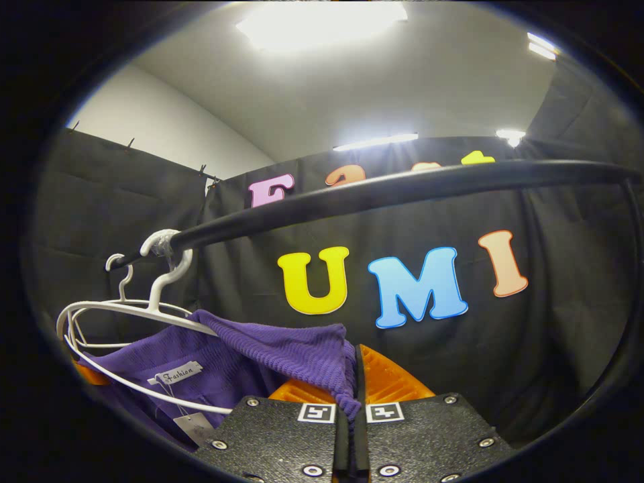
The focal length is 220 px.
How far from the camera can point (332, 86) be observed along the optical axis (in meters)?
1.834

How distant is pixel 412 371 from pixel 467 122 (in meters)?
3.499

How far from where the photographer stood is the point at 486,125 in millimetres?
2141

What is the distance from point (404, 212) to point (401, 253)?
8.66 inches

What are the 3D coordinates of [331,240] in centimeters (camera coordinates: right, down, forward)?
(4.1, -0.5, 98.5)

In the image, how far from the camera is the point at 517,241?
26.88 inches

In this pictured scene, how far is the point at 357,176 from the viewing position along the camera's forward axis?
1.077 metres

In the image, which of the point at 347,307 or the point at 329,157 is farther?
the point at 329,157

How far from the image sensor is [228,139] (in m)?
2.199

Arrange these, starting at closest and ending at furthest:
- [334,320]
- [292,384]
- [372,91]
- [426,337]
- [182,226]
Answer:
[292,384] → [426,337] → [334,320] → [182,226] → [372,91]

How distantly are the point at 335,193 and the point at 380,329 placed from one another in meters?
0.794

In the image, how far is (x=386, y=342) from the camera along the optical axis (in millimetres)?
733

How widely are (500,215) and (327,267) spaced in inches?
34.53

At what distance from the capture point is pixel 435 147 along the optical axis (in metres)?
1.013

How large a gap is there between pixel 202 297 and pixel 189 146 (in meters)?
1.554

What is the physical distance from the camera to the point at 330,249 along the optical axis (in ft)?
3.189

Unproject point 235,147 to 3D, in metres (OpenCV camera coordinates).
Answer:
(-1.112, -1.322, 2.317)

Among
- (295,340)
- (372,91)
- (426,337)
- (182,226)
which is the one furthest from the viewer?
(372,91)

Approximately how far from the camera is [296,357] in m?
0.102

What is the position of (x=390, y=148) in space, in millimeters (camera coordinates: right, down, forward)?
(381, -616, 1096)

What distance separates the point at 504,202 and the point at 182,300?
5.770ft

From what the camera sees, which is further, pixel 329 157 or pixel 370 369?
pixel 329 157

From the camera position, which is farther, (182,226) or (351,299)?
(182,226)
